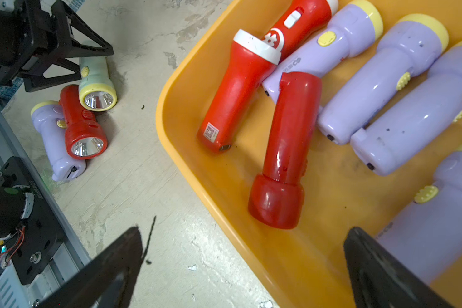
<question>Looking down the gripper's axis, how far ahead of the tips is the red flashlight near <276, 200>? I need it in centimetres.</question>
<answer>6.5 centimetres.</answer>
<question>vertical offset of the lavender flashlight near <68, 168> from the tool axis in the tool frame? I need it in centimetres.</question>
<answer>Down by 9.2 centimetres.</answer>
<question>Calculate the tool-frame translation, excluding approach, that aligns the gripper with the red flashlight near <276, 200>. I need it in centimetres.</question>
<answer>Right by 2.5 centimetres / down by 4.1 centimetres.</answer>
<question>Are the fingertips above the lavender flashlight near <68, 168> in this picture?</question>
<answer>No.</answer>
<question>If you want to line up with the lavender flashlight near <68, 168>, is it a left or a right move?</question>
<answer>Left.</answer>
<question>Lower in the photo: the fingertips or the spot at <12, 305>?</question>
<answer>The spot at <12, 305>.</answer>
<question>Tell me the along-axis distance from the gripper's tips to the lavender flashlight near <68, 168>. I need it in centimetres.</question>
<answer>16.7 centimetres.</answer>
